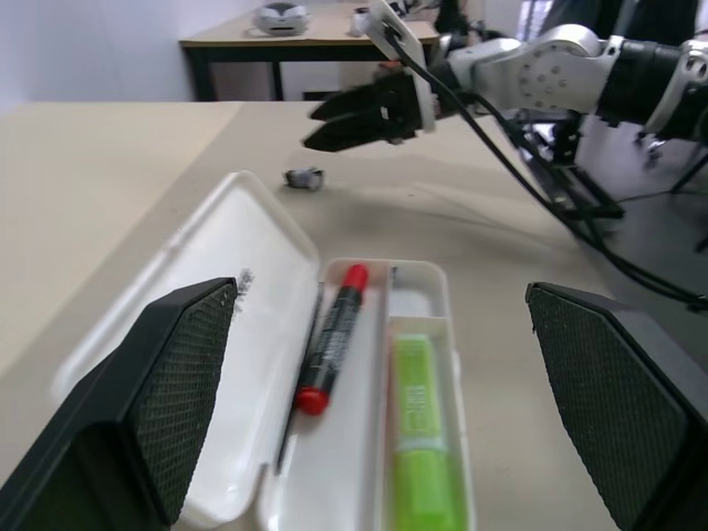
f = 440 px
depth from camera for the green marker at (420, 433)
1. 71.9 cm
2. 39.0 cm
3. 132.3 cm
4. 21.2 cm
4
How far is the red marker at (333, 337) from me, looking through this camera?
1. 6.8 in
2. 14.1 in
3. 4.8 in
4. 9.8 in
4
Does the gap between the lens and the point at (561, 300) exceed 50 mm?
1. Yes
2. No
1
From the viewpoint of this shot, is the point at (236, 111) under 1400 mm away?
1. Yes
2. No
1
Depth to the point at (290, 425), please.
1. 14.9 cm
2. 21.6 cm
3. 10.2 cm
2
